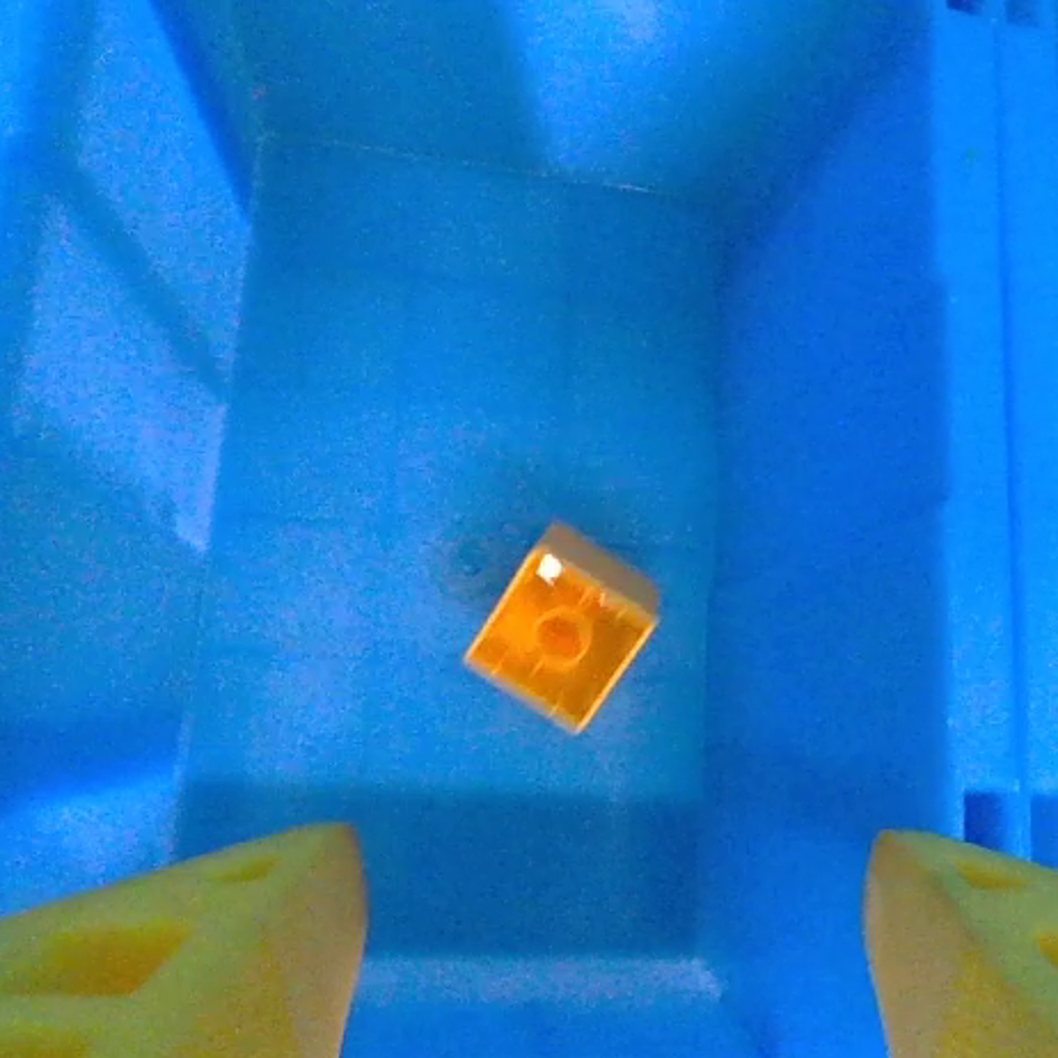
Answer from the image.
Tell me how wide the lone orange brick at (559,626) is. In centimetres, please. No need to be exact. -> 3
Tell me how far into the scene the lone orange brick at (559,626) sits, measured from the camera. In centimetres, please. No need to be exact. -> 21
